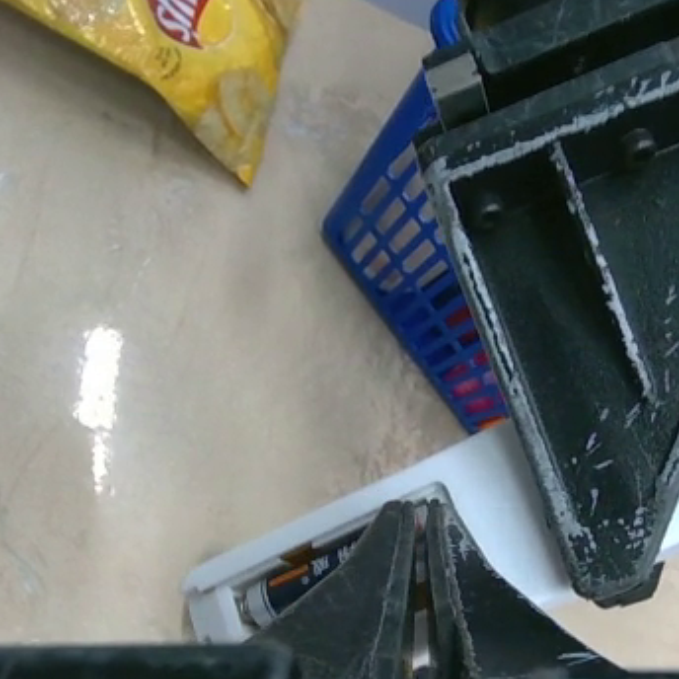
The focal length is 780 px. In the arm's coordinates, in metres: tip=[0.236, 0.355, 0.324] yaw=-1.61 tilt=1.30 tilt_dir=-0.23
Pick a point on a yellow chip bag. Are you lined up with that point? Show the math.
Yellow chip bag: at (166, 8)
Going straight down, the gripper lands at: (419, 518)
Error right in the picture: about -0.019 m
Error up in the picture: about 0.368 m
Picture right, in the arm's axes = (cos(yaw), sin(yaw)) = (cos(-1.61), sin(-1.61)) = (-0.039, -0.999)
Picture up, in the arm's axes = (-sin(yaw), cos(yaw)) = (0.999, -0.039)
Move = error right * picture right + error up * picture up = -0.019 * (-0.039, -0.999) + 0.368 * (0.999, -0.039) = (0.368, 0.005) m
Goal = tip + move = (0.236, 0.355) + (0.368, 0.005) = (0.604, 0.360) m
Distance to move = sqrt(0.368^2 + 0.005^2) = 0.368 m
Lined up (within 0.02 m)? 0.368 >= 0.02, so no
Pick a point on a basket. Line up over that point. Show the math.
Basket: at (381, 233)
Going straight down, the gripper lands at: (419, 518)
Error right in the picture: about 0.129 m (measured parallel to the ground, though from here the point appears left of the landing spot)
Error up in the picture: about 0.254 m
Picture right, in the arm's axes = (cos(yaw), sin(yaw)) = (cos(-1.61), sin(-1.61)) = (-0.039, -0.999)
Picture up, in the arm's axes = (-sin(yaw), cos(yaw)) = (0.999, -0.039)
Move = error right * picture right + error up * picture up = 0.129 * (-0.039, -0.999) + 0.254 * (0.999, -0.039) = (0.249, -0.139) m
Goal = tip + move = (0.236, 0.355) + (0.249, -0.139) = (0.485, 0.216) m
Distance to move = sqrt(0.249^2 + (-0.139)^2) = 0.285 m
Lined up to begin with (within 0.02 m)? 0.285 >= 0.02, so no
